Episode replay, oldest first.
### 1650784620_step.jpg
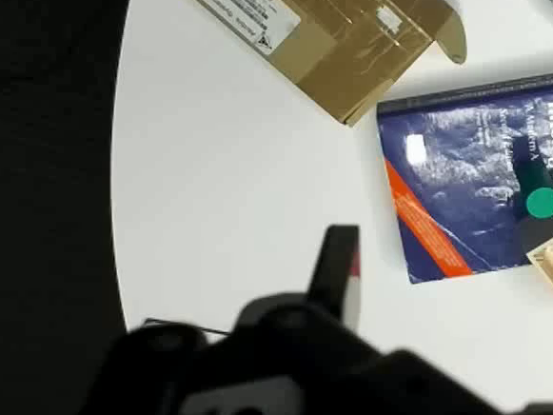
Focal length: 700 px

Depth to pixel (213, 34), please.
665 millimeters
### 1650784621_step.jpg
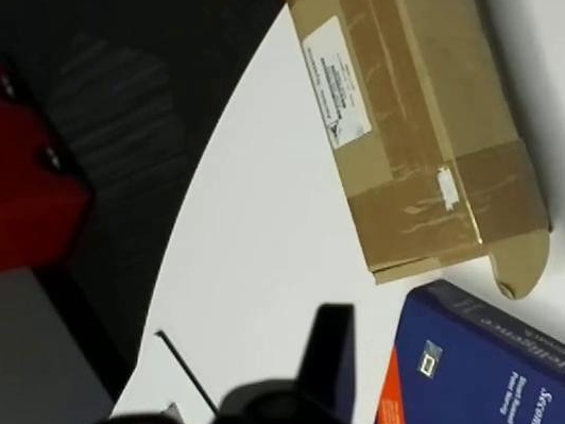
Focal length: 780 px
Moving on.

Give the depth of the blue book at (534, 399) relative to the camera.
454 millimeters
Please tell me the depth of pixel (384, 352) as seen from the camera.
593 millimeters
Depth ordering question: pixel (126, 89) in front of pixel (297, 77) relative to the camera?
no
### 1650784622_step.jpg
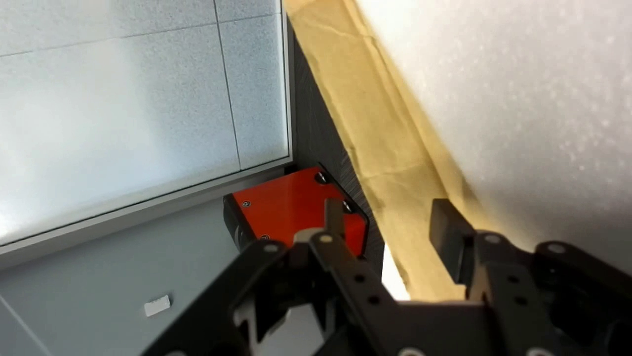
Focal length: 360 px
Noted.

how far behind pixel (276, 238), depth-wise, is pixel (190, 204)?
620 millimeters
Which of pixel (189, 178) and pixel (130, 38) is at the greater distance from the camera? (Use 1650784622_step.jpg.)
pixel (189, 178)
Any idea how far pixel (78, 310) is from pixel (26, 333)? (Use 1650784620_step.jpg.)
163 millimeters
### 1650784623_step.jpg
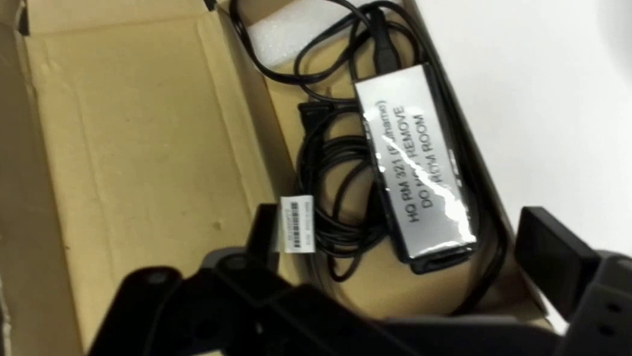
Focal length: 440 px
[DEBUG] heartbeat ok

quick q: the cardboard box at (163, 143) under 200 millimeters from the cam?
no
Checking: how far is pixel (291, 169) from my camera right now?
316 millimeters
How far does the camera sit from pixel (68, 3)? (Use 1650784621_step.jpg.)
2300 millimeters
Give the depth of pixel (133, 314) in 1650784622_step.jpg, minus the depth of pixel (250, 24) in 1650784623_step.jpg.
1595 millimeters
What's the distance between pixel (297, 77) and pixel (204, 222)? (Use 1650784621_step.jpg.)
185 millimeters
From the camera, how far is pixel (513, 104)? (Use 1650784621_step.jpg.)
483 millimeters
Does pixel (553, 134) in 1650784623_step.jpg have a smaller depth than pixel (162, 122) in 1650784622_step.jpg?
yes
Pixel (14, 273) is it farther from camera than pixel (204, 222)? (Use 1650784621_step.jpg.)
yes
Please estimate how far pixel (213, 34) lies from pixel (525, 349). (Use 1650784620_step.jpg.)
484 millimeters
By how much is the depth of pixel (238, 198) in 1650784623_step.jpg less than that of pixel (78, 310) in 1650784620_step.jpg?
1630 millimeters
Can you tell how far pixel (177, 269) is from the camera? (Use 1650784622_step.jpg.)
2146 millimeters
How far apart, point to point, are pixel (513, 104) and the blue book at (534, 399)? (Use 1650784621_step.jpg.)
185 millimeters
